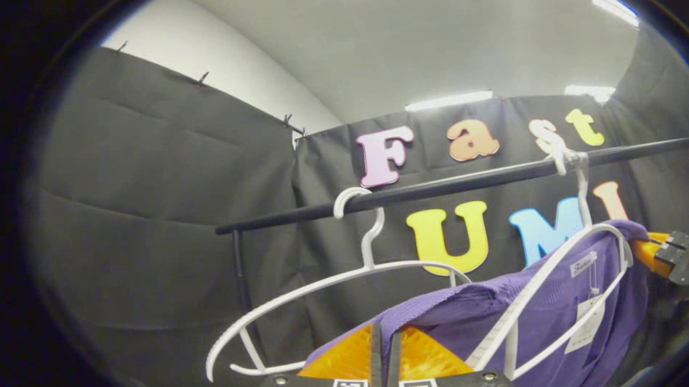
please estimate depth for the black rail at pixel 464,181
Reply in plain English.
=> Its depth is about 19.4 centimeters.
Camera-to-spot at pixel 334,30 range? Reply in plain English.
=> Maybe 164.8 centimeters.
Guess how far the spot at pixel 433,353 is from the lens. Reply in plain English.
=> Close to 7.9 centimeters.
